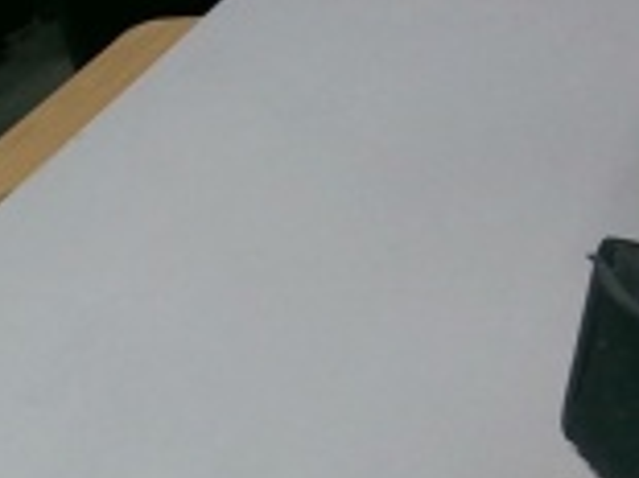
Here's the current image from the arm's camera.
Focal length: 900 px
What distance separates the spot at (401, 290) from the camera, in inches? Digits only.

14.5

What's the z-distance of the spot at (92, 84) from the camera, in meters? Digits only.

0.654

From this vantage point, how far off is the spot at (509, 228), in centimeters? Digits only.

39.0

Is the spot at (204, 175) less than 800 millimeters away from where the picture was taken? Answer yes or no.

yes

